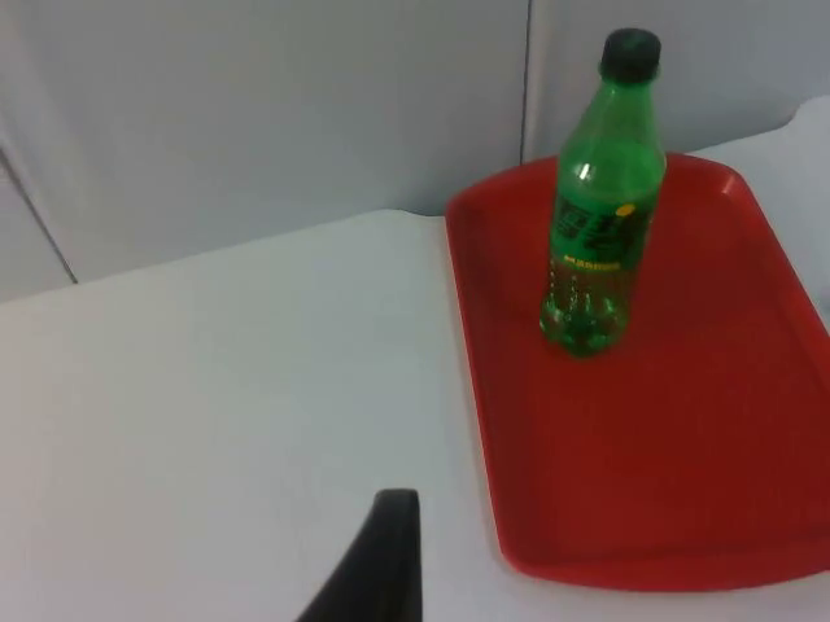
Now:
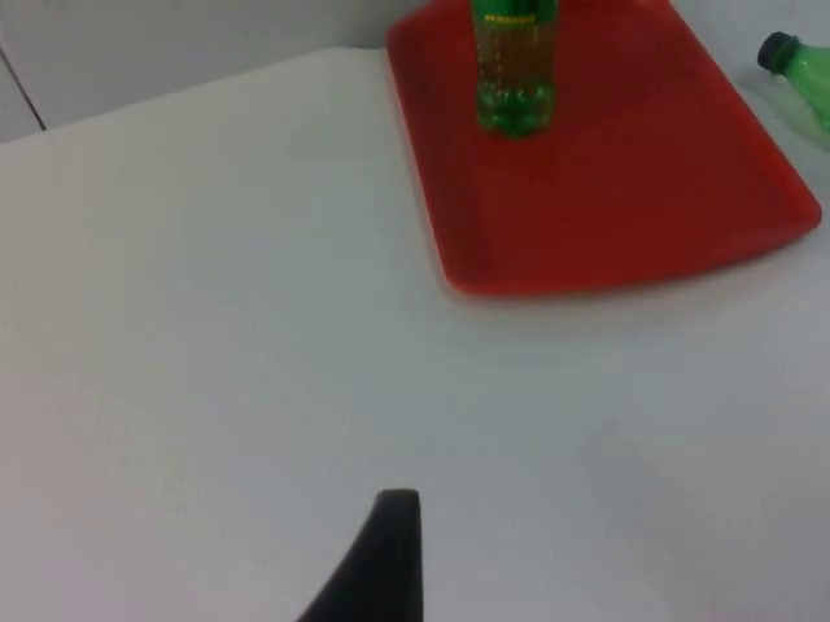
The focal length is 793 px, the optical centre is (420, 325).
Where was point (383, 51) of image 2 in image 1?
[442, 220]
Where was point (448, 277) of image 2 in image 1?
[503, 552]
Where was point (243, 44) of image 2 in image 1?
[294, 205]
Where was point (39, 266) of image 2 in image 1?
[57, 468]
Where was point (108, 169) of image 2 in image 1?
[139, 343]
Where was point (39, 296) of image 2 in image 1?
[55, 510]
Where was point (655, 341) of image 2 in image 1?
out of view
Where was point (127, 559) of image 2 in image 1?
out of view
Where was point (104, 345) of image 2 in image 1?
[120, 589]
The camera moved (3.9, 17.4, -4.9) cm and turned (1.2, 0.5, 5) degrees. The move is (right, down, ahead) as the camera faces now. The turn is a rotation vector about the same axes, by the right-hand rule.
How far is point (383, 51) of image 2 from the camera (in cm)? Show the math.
Same point in image 1: (442, 220)
Lens distortion: small
Corrected for the turn = (442, 220) rotated by (-1.2, -0.5, -5) degrees = (427, 236)
Disparity in y = 236 - 51 = 185 px
Pixels from centre = 236 - 325 = -89 px
Depth = (focal length * move down - pixels from centre * move ahead) / disparity = (793 * 17.4 - (-89) * (-4.9)) / 185 = (13798.2 - 436.1) / 185 = 13362.1 / 185 = 72.2 cm
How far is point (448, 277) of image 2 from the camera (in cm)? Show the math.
Same point in image 1: (503, 552)
Lens distortion: small
Corrected for the turn = (503, 552) rotated by (-1.2, -0.5, -5) degrees = (517, 562)
Disparity in y = 562 - 277 = 285 px
Pixels from centre = 562 - 325 = 237 px
Depth = (focal length * move down - pixels from centre * move ahead) / disparity = (793 * 17.4 - 237 * (-4.9)) / 285 = (13798.2 - (-1161.3)) / 285 = 14959.5 / 285 = 52.5 cm
